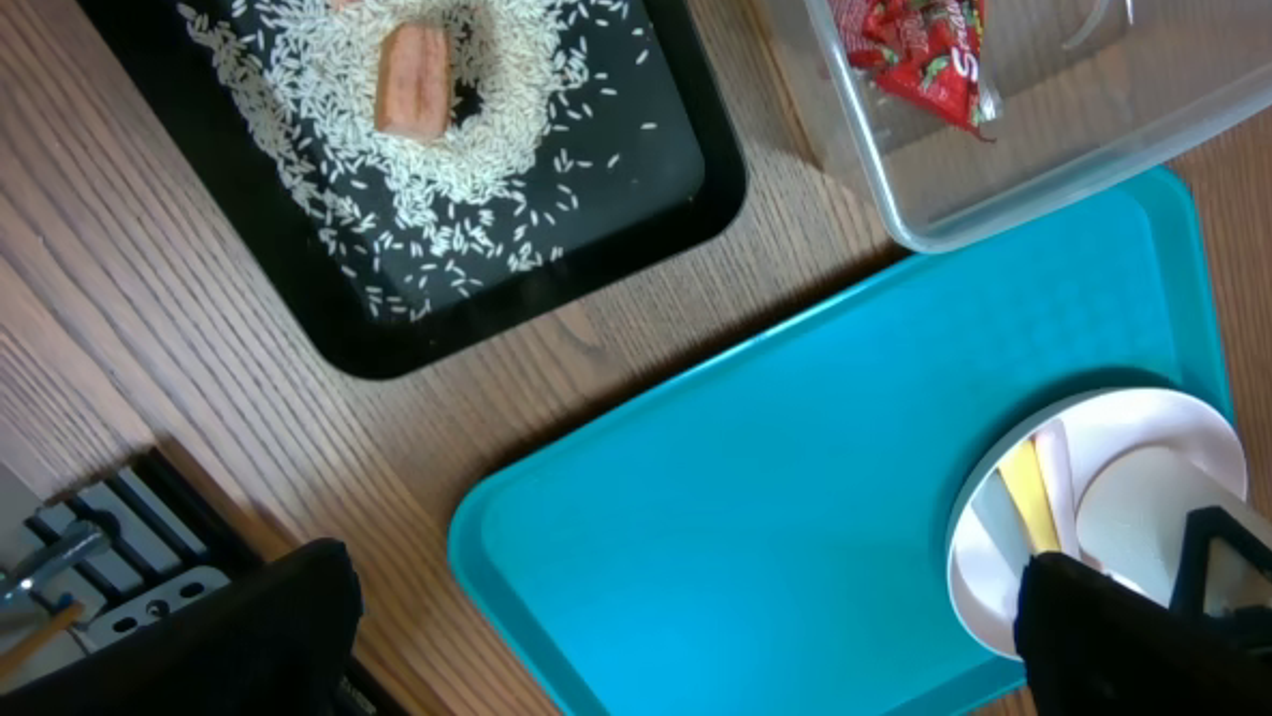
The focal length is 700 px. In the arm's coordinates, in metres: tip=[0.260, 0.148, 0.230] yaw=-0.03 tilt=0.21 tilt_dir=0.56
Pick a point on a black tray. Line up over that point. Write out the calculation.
Black tray: at (641, 224)
Going straight down, the gripper lands at: (599, 232)
Error right in the picture ≈ 0.019 m
Error up in the picture ≈ 0.004 m
Picture right, in the arm's axes = (cos(yaw), sin(yaw)) = (cos(-0.03), sin(-0.03)) = (1.000, -0.030)
Picture up, in the arm's axes = (-sin(yaw), cos(yaw)) = (0.030, 1.000)
Move = error right × picture right + error up × picture up = 0.019 × (1.000, -0.030) + 0.004 × (0.030, 1.000) = (0.019, 0.003) m
New position = tip + move = (0.260, 0.148) + (0.019, 0.003) = (0.279, 0.151) m
Length of the move = √(0.019² + 0.003²) = 0.019 m
Lined up already (within 0.02 m)? 0.019 < 0.02, so yes
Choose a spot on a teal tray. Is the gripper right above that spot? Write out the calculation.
Teal tray: at (699, 555)
Going straight down, the gripper lands at: (599, 232)
Error right in the picture ≈ 0.049 m
Error up in the picture ≈ -0.182 m
Picture right, in the arm's axes = (cos(yaw), sin(yaw)) = (cos(-0.03), sin(-0.03)) = (1.000, -0.030)
Picture up, in the arm's axes = (-sin(yaw), cos(yaw)) = (0.030, 1.000)
Move = error right × picture right + error up × picture up = 0.049 × (1.000, -0.030) + (-0.182) × (0.030, 1.000) = (0.044, -0.183) m
New position = tip + move = (0.260, 0.148) + (0.044, -0.183) = (0.304, -0.035) m
Length of the move = √(0.044² + (-0.183)²) = 0.188 m
Lined up (within 0.02 m)? 0.188 ≥ 0.02, so no
